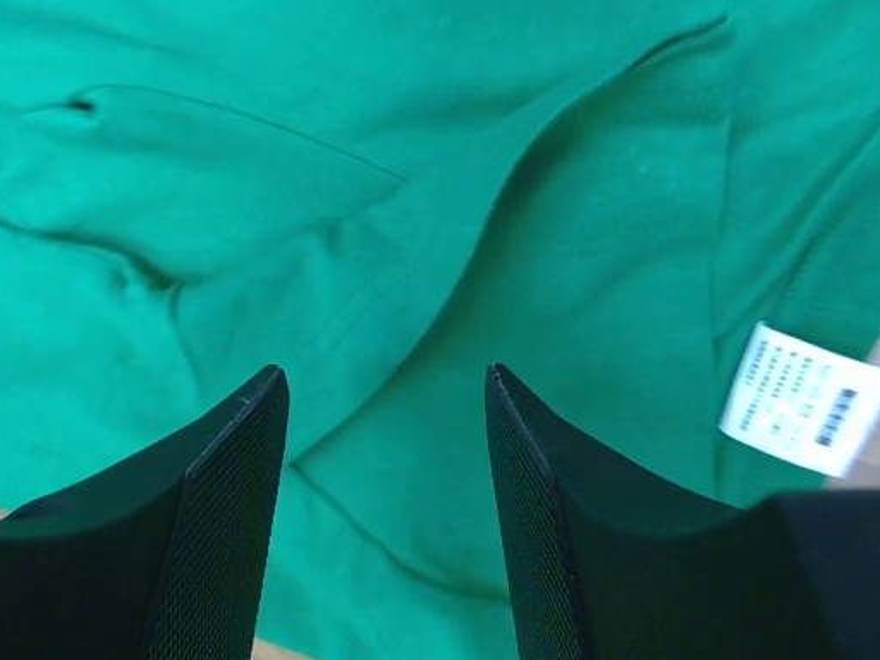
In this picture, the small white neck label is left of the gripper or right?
Right
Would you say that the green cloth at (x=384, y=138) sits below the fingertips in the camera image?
No
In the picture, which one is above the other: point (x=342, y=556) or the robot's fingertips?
The robot's fingertips
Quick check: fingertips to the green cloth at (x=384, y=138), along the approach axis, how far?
About 6.8 centimetres
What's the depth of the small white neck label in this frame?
About 16.5 centimetres
